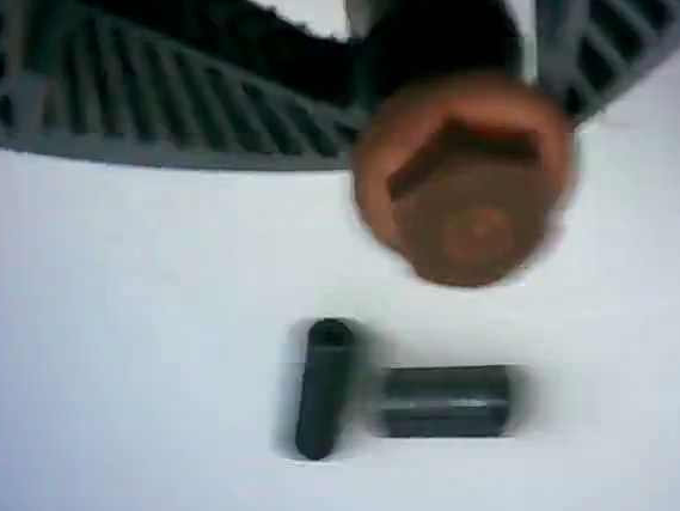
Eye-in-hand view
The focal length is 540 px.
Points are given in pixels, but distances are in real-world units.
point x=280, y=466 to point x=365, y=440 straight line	4.0cm
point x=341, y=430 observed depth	24.5cm
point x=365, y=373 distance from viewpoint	25.9cm
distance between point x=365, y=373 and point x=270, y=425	5.0cm
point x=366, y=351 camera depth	26.4cm
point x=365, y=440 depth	24.7cm
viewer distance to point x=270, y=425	23.8cm
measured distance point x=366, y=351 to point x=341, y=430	3.9cm
